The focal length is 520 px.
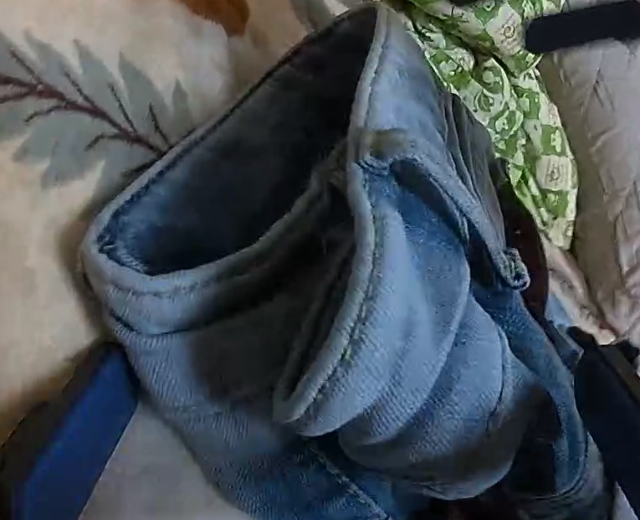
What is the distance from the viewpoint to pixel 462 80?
0.459 metres

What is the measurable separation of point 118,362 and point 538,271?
0.159 metres

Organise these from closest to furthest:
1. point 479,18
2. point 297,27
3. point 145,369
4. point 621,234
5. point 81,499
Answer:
1. point 81,499
2. point 145,369
3. point 297,27
4. point 479,18
5. point 621,234

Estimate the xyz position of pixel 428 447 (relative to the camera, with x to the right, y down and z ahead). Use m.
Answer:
(0.021, 0.038, 0.098)

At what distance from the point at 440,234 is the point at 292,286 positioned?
0.111ft

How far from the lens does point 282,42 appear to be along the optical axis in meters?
0.242

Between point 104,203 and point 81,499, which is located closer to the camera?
point 81,499

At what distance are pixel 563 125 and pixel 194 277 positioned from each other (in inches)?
23.47

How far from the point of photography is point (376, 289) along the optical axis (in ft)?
0.283

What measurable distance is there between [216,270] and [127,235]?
0.025 metres

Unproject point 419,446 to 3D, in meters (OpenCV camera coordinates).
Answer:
(0.019, 0.038, 0.098)

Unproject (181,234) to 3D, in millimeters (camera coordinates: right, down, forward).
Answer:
(-34, -6, 122)

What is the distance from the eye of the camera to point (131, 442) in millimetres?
105

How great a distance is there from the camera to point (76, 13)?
0.444ft

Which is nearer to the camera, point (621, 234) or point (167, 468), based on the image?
point (167, 468)

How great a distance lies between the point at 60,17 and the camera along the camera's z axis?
130mm

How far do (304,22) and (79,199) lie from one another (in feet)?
0.688

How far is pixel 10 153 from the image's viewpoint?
0.344ft

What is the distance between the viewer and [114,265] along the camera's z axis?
0.101 m

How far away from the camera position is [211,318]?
10.7 centimetres

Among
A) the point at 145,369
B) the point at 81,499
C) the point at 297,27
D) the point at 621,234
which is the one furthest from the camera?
the point at 621,234

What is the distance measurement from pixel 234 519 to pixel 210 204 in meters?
0.080

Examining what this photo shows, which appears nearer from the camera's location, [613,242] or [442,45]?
[442,45]
